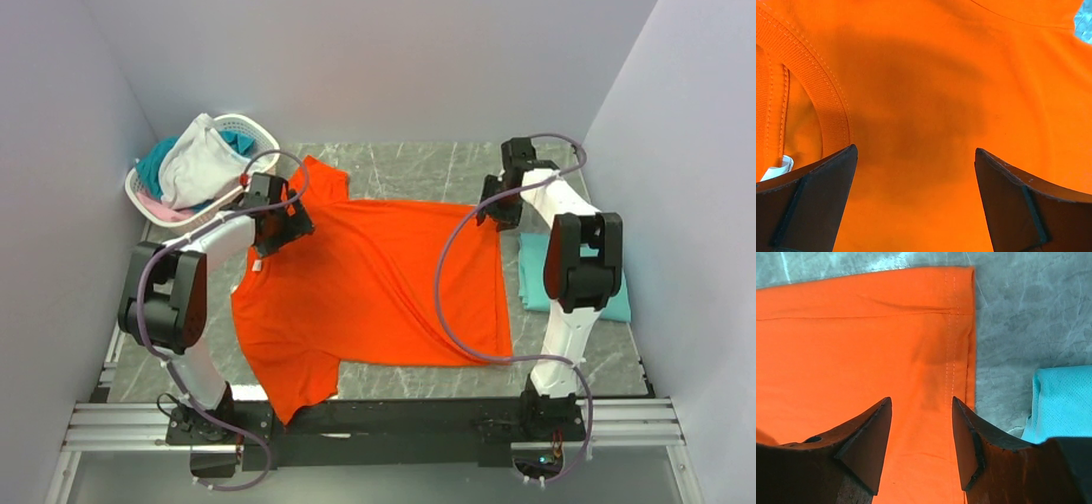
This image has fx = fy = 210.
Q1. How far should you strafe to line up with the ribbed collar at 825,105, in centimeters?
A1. Left by 6.7 cm.

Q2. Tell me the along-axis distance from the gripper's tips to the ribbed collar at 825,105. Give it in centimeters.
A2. 2.7 cm.

